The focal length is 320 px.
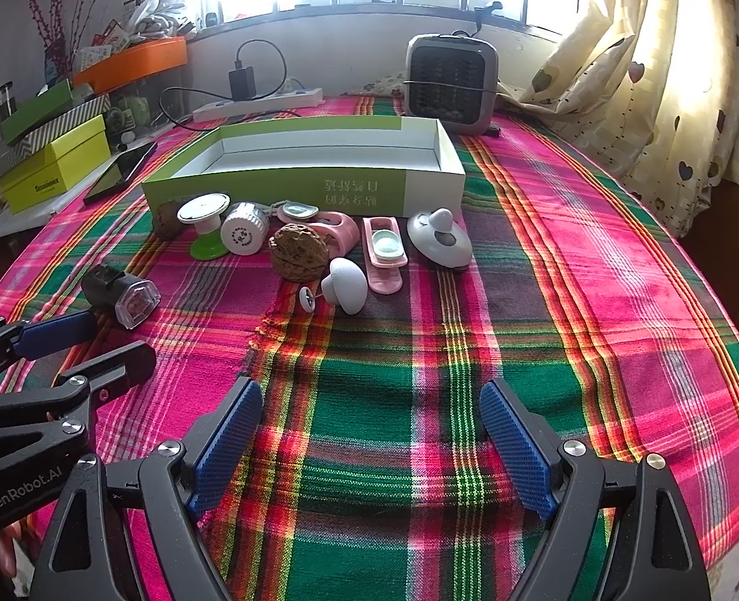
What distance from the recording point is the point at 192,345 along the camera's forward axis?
13.5cm

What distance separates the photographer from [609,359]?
125 millimetres

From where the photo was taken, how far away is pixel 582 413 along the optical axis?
109mm

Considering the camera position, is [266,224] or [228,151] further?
[228,151]

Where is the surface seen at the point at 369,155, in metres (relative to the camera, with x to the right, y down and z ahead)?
(0.000, -0.141, 0.290)

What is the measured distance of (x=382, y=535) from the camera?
0.270 feet

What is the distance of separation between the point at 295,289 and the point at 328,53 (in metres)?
0.645

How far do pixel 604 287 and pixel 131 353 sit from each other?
25.9cm

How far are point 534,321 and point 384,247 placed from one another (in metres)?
0.084

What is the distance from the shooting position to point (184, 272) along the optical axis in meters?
0.172

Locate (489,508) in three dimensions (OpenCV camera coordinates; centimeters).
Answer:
(4.0, 7.0, 8.6)

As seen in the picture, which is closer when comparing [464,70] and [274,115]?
[464,70]

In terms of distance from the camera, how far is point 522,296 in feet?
0.523

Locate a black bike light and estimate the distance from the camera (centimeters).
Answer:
(121, 294), 13.1 centimeters

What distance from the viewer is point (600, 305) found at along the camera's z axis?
0.152 m

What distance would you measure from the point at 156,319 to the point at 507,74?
0.756 m

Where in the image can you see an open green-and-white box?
(314,167)

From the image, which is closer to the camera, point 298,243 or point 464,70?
point 298,243

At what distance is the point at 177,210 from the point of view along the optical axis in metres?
0.191
